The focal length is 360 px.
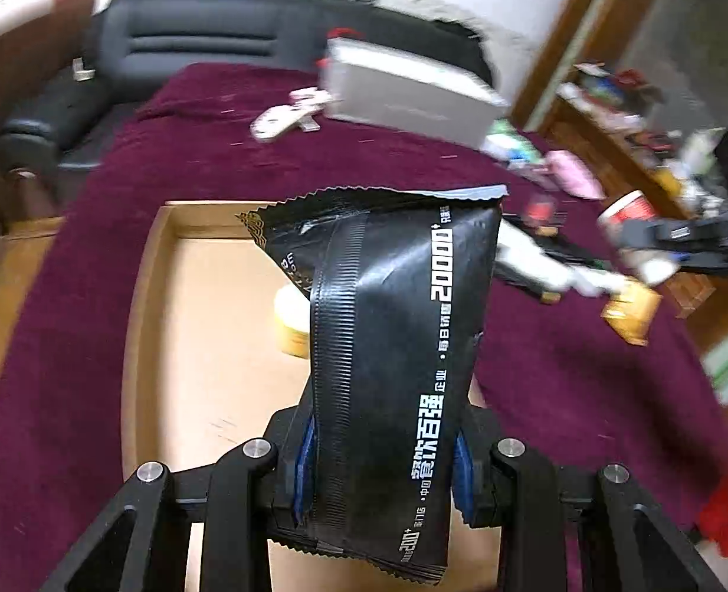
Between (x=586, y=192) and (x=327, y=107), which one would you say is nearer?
(x=327, y=107)

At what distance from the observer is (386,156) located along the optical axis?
1.572 ft

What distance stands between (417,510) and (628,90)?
169.2 cm

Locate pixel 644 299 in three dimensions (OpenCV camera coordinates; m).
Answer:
(0.371, 0.007, 0.375)

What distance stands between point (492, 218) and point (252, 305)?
21.8 centimetres

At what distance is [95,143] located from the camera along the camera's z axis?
0.851 m

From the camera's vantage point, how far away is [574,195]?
619 millimetres

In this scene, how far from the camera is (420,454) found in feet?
0.273

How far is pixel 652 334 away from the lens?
418 mm

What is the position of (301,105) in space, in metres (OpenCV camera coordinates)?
(-0.097, -0.284, 0.486)

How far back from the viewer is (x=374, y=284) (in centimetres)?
7.7

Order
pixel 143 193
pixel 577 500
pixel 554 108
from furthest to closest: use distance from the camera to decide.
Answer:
pixel 554 108
pixel 143 193
pixel 577 500

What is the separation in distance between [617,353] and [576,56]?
5.057 feet

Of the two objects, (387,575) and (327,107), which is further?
(327,107)

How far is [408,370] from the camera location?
7.9 centimetres

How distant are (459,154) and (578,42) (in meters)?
1.460

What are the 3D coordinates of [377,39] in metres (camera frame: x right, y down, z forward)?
(0.047, -1.086, 1.261)

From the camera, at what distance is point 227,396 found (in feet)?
0.701

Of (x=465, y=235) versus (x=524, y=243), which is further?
(x=524, y=243)

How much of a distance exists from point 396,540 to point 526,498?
0.045 m

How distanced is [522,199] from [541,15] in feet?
5.793

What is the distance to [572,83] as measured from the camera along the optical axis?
120.9 cm

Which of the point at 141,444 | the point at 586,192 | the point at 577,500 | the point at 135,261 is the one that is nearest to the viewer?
the point at 577,500
